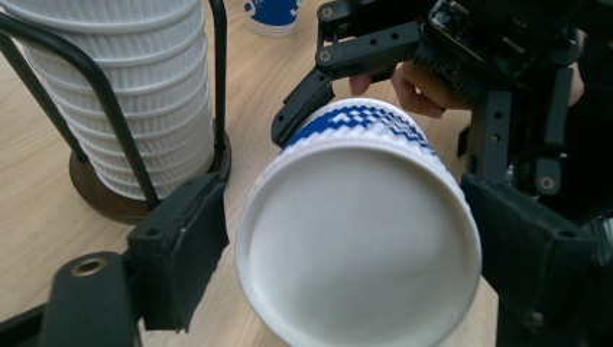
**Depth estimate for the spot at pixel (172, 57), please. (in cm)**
About 13.8 centimeters.

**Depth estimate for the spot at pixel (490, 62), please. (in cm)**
About 12.9 centimeters.

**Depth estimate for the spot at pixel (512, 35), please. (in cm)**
About 11.8 centimeters.

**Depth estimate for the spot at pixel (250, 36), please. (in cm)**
About 35.6 centimeters.

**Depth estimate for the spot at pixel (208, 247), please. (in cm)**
About 8.3 centimeters.

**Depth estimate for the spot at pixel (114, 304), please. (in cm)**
About 5.2 centimeters.

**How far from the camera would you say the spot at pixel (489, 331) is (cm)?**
About 20.8 centimeters.

